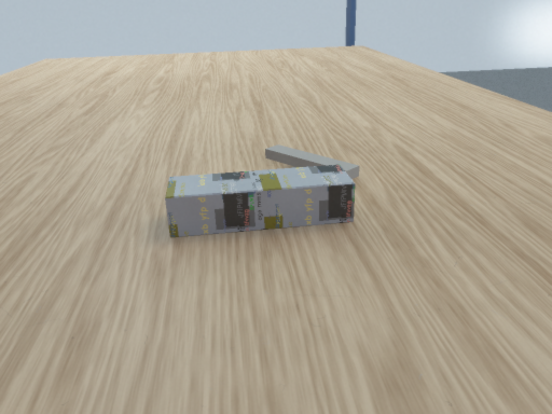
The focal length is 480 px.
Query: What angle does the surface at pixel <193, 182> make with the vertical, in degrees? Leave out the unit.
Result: 90
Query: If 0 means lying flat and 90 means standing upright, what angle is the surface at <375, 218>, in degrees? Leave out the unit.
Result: 0
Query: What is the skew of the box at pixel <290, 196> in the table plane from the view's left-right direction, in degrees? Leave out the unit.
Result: 8
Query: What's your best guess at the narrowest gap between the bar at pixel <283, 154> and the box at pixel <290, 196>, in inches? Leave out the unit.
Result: 1.6
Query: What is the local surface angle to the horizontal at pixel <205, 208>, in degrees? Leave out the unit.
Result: 90
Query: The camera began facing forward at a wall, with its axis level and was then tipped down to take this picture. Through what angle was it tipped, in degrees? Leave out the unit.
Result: 24
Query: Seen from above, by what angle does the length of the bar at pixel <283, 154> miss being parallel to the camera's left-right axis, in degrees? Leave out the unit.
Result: 45
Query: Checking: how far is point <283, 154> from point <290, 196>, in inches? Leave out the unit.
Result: 5.3
